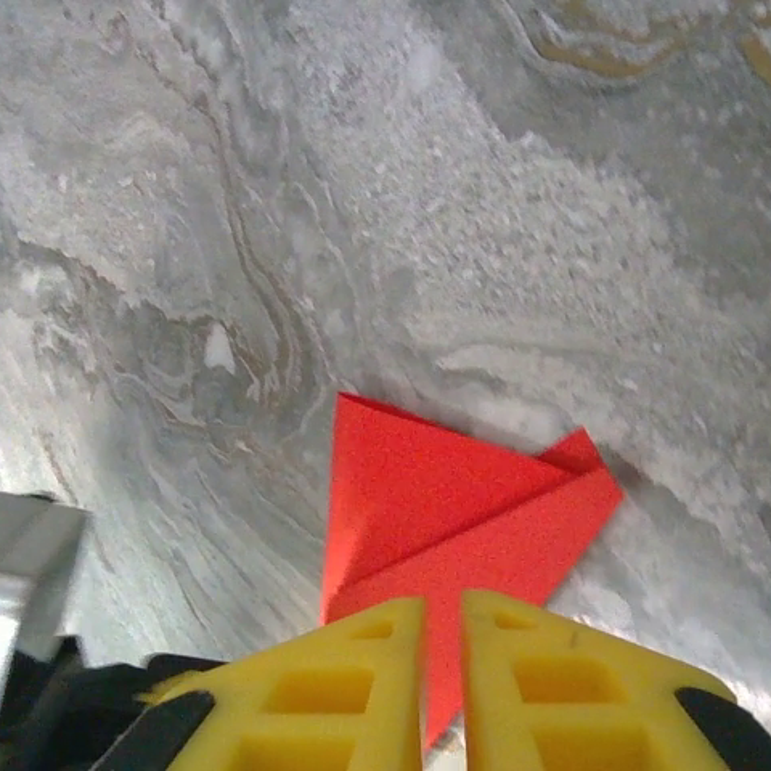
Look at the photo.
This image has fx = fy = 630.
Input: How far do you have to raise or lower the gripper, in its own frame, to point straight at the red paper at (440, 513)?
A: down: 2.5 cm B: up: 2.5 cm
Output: A
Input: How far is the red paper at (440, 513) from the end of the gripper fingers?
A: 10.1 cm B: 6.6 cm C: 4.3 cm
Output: B
